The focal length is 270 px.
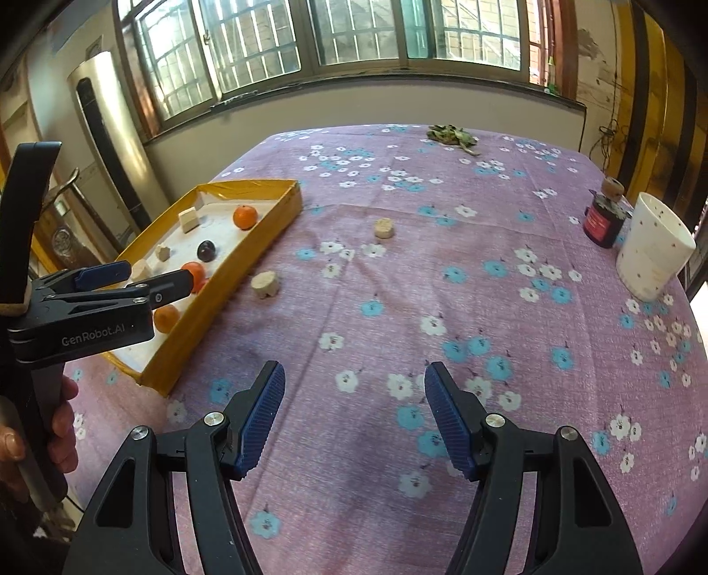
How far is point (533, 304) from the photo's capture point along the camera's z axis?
214 mm

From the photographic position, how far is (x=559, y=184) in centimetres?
35.3

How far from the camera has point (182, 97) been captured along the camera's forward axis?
1292 millimetres

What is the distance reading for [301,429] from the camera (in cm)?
17.6

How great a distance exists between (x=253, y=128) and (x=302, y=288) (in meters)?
1.45

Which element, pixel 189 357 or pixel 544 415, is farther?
pixel 189 357

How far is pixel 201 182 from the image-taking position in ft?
5.27

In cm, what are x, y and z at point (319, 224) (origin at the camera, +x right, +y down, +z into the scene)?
(-4.0, -8.9, 32.9)

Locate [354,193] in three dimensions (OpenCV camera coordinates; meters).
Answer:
(0.005, -0.148, 0.374)

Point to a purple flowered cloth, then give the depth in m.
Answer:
[443,266], 0.259 m

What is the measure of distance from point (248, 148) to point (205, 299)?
1.50 meters

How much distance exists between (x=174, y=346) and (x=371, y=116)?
1.30 metres

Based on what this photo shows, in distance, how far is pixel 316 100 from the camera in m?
1.09

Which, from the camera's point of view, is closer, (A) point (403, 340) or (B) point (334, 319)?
(A) point (403, 340)

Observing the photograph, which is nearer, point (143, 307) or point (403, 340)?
point (143, 307)

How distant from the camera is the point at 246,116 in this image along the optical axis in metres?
1.20

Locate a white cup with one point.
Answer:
(655, 248)

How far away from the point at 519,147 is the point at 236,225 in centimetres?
60.4

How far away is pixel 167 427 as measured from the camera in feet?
0.59

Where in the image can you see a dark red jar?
(603, 221)
